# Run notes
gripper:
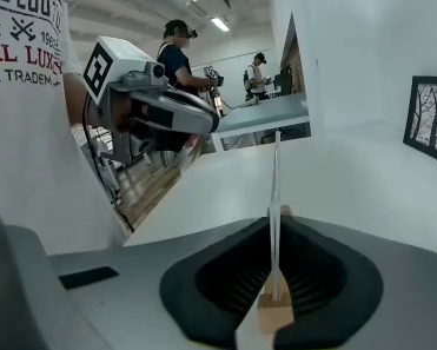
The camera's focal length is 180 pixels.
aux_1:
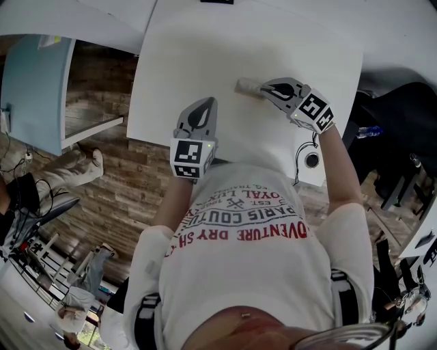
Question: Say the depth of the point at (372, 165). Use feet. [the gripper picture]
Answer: 0.8 ft

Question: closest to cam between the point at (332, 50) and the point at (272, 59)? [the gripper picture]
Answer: the point at (332, 50)

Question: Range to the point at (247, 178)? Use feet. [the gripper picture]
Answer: 1.3 ft

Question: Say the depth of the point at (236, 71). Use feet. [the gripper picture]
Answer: 13.4 ft

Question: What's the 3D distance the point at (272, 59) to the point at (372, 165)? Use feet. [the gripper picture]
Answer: 14.6 ft

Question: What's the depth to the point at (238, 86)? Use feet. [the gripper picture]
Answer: 13.7 ft

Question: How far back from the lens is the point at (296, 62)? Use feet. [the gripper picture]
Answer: 6.4 ft

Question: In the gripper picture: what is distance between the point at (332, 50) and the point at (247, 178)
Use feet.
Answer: 1.4 ft

